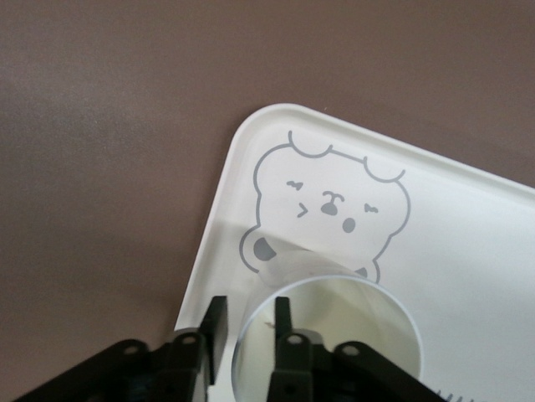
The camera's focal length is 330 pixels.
Input: how much to nudge the hand left or right for the cup at [330, 336]
A: 4.7 centimeters right
B: 4.7 centimeters left
Output: A
Input: Suppose you drive the end effector forward by 6 centimeters. Would you still come up short of the cup at [330, 336]?
A: Yes
B: No
Output: B
Input: How far above or below the gripper's pointing line is the cup at [330, 336] in the wrist camera image?
A: 2.1 centimeters up
B: 2.1 centimeters down
Output: B
